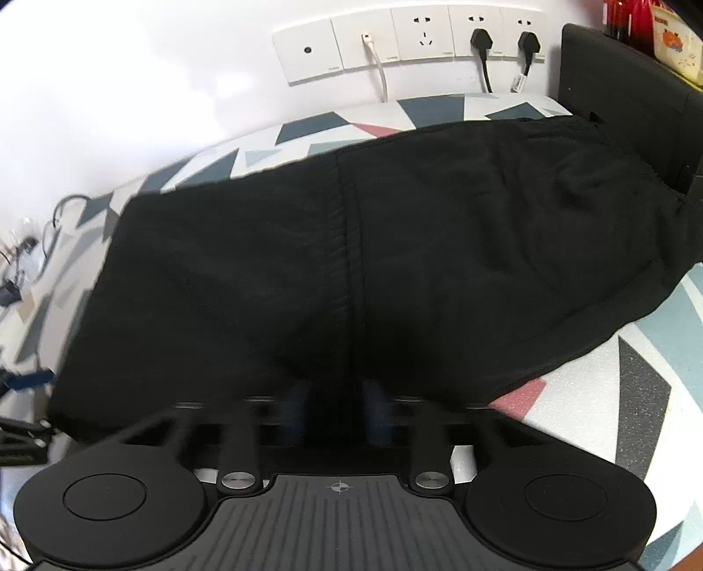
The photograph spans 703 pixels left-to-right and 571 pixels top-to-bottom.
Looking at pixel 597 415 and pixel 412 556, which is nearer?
pixel 412 556

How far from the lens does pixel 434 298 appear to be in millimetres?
207

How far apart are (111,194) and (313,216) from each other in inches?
22.07

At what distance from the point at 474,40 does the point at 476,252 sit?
0.381 metres

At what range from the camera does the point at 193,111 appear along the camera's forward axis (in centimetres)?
46.1

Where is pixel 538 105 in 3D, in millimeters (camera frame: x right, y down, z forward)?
(304, -295, 356)

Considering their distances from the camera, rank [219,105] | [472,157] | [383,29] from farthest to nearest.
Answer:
[219,105] → [383,29] → [472,157]

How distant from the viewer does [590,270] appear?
182mm

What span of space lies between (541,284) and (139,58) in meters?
0.645

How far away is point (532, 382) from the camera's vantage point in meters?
0.171

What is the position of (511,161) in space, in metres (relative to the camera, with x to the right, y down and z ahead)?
(0.169, -0.135, 0.263)

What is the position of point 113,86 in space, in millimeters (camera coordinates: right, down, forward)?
(-406, -390, 389)

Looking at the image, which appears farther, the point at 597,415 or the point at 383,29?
the point at 383,29

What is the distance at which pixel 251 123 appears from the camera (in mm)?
492

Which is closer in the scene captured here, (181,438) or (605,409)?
(181,438)

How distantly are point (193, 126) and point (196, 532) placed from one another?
0.612 meters

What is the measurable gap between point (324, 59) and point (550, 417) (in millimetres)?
534

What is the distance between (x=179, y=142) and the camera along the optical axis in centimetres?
50.5

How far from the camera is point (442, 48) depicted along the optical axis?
14.48 inches

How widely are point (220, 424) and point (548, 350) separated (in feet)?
0.614

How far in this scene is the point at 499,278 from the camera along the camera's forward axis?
0.662 ft

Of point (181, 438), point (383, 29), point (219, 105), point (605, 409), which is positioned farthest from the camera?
point (219, 105)

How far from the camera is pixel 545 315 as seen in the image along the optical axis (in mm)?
181
